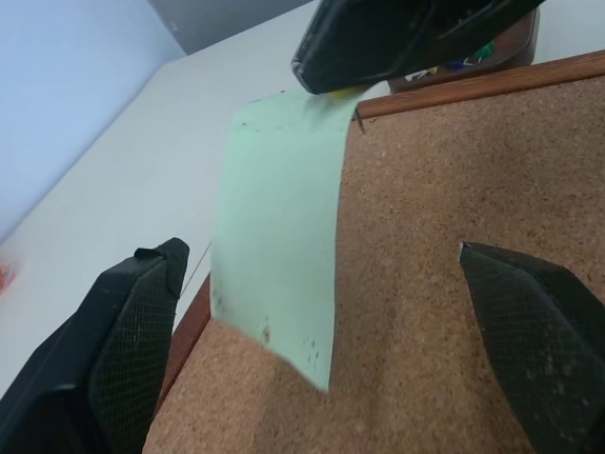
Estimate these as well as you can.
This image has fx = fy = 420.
What is the distance between the camera and the spot at pixel (x=375, y=414)? Report lengths in centimetres. No need to be exact. Leave out the unit. 14
Is the camera closer to the spot at pixel (x=102, y=373) than to the spot at pixel (x=382, y=296)? (Y/N) Y
Could you check if the spot at pixel (x=244, y=245) is closer to the camera than 24 cm? (Y/N) Y
From this vantage point, how far off is the spot at pixel (x=376, y=372)? Report lengths in centimetres. No need to be exact. Leave out the unit. 15
Can you tell how far the spot at pixel (x=298, y=291) is from the camera? Report lengths in centimetres. No need to be exact. Leave out the unit. 10
